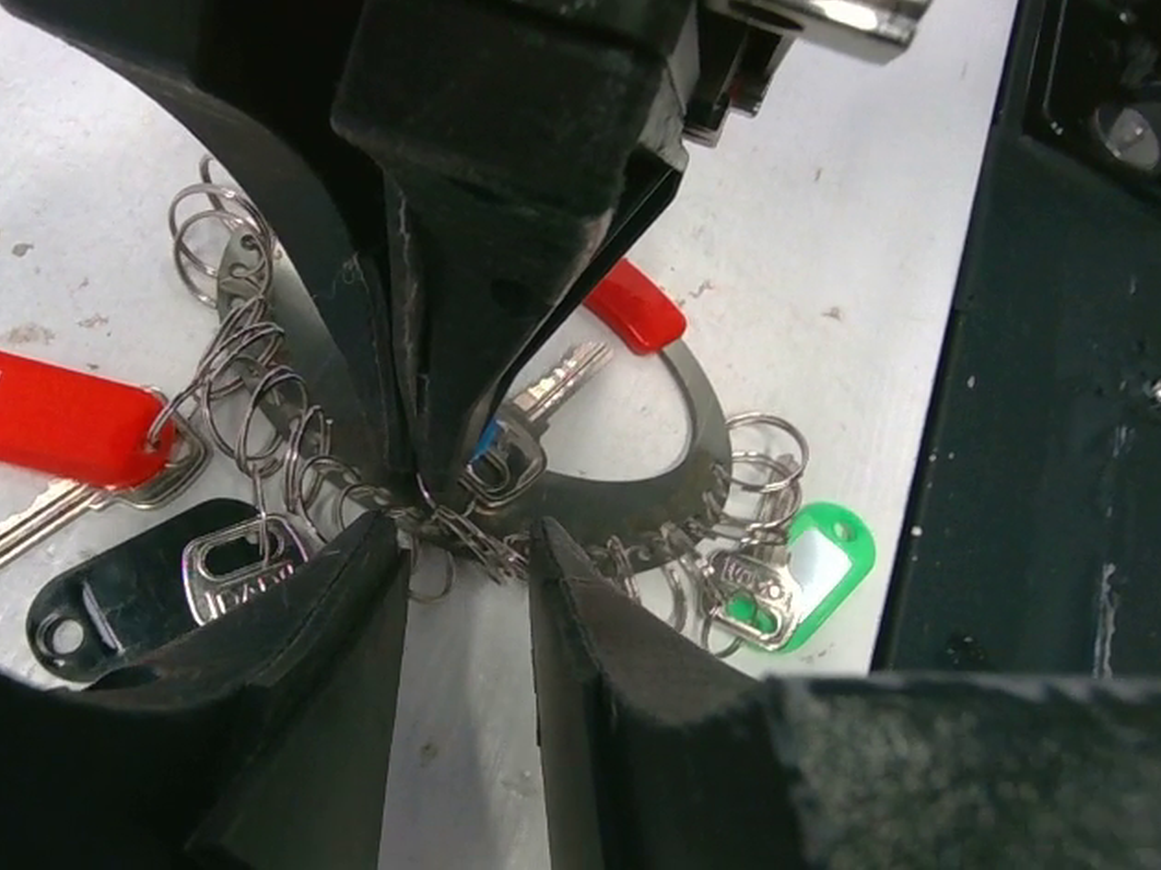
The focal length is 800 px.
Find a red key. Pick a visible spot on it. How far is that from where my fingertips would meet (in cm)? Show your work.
Where the fingertips would meet: at (461, 528), depth: about 14.9 cm
Red key: at (30, 413), depth: about 15.7 cm
Ahead = object depth - fingertip depth = 15.7 - 14.9 = 0.8 cm
Right of the fingertips: about -8.6 cm
Down from the fingertips: about -2.2 cm
Straight-line distance = sqrt(ahead^2 + right^2 + down^2) = sqrt(0.8^2 + (-8.6)^2 + (-2.2)^2) = 8.9 cm
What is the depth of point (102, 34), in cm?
6.5
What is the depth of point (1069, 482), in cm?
24.0
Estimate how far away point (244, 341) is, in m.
0.180
